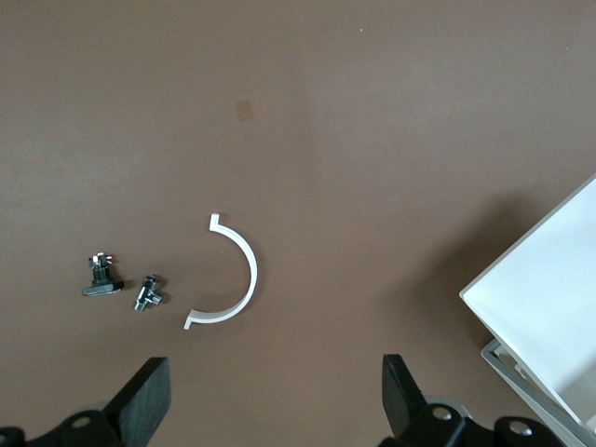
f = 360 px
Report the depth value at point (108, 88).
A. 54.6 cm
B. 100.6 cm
A. 54.6 cm
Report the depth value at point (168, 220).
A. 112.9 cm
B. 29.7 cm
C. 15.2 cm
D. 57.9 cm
D. 57.9 cm
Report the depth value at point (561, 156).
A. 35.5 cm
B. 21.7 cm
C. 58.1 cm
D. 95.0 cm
C. 58.1 cm
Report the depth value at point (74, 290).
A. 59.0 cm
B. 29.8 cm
A. 59.0 cm
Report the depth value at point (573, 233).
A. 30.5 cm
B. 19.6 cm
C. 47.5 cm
C. 47.5 cm
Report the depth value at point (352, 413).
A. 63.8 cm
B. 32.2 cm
A. 63.8 cm
